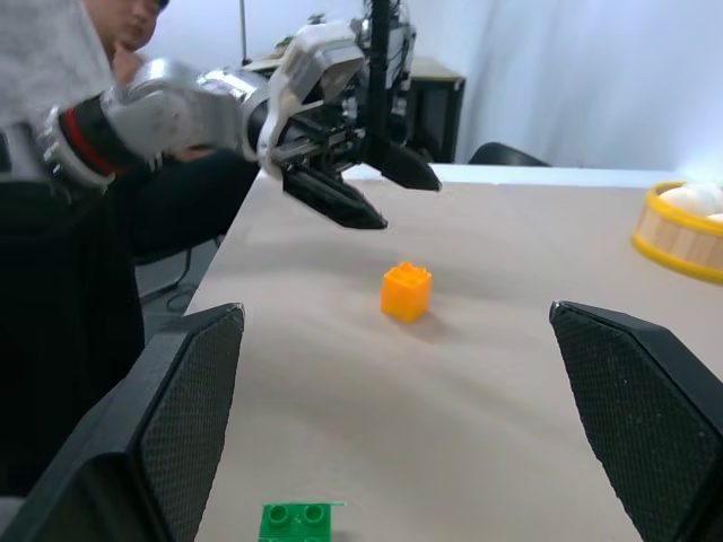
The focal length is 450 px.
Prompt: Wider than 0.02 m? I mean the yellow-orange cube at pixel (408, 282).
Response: yes

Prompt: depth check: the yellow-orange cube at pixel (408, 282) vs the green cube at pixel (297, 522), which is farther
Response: the yellow-orange cube

